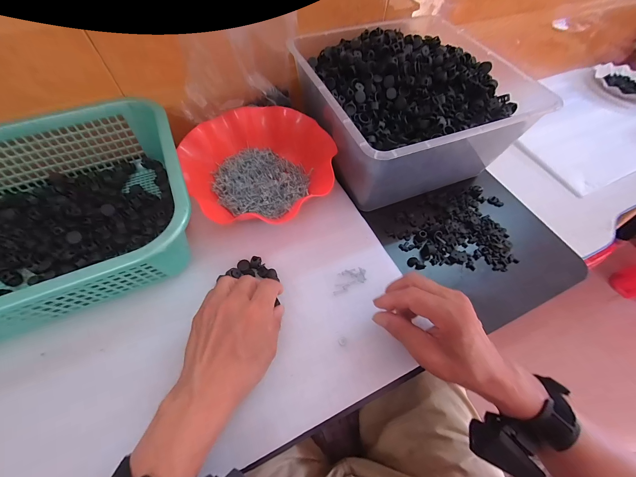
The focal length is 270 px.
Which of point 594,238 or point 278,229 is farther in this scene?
point 594,238

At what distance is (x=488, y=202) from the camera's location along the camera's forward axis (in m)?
0.45

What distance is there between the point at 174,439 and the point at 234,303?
109 mm

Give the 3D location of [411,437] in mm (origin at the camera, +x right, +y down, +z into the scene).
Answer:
(134, 287, 385)

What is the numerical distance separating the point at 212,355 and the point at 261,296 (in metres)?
0.07

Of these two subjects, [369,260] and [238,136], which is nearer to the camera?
[369,260]

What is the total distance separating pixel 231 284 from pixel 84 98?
365 millimetres

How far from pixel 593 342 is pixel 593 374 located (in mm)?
157

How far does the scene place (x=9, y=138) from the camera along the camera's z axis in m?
0.37

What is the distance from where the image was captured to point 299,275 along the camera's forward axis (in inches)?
14.01

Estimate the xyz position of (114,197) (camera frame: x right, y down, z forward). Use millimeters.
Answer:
(-300, -60, 394)

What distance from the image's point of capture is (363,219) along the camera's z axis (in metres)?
0.40

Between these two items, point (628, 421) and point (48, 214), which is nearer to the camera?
point (48, 214)

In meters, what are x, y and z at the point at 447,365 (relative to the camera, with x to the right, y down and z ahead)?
(0.120, 0.117, 0.246)

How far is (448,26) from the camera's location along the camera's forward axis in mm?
459

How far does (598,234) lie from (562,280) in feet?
1.12

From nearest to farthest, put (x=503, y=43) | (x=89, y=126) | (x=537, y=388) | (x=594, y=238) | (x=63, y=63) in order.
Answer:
(x=537, y=388) < (x=63, y=63) < (x=89, y=126) < (x=594, y=238) < (x=503, y=43)

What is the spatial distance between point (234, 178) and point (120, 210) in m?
0.16

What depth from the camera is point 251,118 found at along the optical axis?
0.44 m

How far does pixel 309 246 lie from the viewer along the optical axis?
377 mm

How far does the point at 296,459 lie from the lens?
399mm

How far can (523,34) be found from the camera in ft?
3.11

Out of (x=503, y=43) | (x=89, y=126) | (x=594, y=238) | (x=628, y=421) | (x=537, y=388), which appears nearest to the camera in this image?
(x=537, y=388)
